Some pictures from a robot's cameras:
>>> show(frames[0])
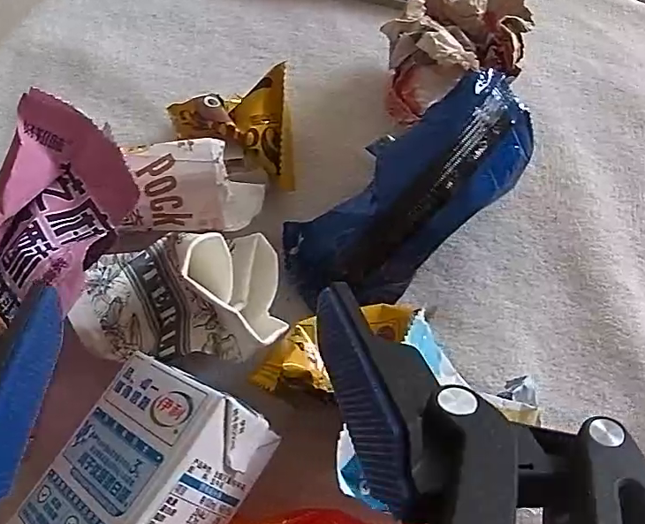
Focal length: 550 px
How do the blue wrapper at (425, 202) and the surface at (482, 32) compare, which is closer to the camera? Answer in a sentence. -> Of the blue wrapper at (425, 202) and the surface at (482, 32), nearest the camera position is the blue wrapper at (425, 202).
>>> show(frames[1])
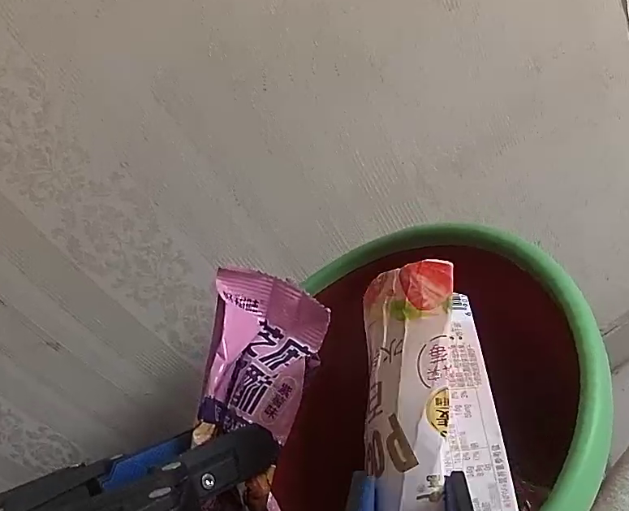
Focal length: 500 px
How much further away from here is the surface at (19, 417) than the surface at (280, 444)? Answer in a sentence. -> In this image, the surface at (19, 417) is behind the surface at (280, 444) by roughly 26.7 centimeters.
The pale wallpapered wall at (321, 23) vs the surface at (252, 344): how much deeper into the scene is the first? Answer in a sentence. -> Along the optical axis, the pale wallpapered wall at (321, 23) is offset behind the surface at (252, 344) by 12.5 centimeters.
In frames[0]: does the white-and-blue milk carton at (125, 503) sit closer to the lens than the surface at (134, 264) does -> yes
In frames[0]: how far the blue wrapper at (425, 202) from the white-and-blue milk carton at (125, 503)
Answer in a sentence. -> Going straight from the blue wrapper at (425, 202) to the white-and-blue milk carton at (125, 503) covers 14.5 centimeters.
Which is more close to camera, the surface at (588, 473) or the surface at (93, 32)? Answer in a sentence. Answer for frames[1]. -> The nearer to the camera, of the surface at (588, 473) and the surface at (93, 32), is the surface at (588, 473).
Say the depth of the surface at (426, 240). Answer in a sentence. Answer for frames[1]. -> The estimated depth of the surface at (426, 240) from the camera is 31.2 centimeters.
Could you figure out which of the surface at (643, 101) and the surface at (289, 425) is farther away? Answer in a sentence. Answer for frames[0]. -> Of the surface at (643, 101) and the surface at (289, 425), the more remote from the camera is the surface at (643, 101).
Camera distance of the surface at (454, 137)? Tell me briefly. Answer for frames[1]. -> The surface at (454, 137) is at a depth of 40.4 centimeters.
